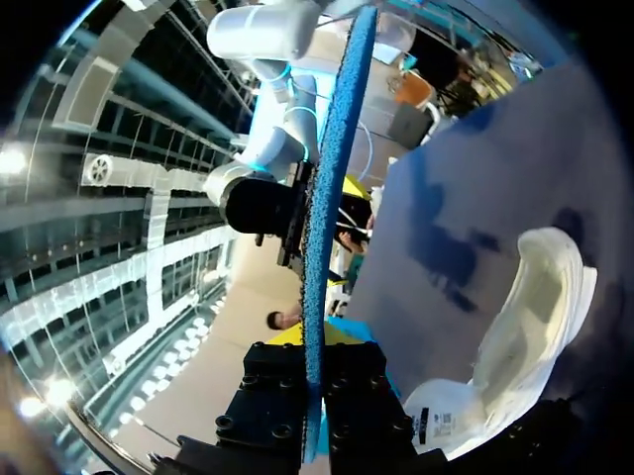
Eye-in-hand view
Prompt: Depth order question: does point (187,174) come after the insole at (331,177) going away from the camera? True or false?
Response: true

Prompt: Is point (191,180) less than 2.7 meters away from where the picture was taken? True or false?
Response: false

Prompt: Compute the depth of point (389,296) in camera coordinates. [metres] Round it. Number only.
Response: 0.6

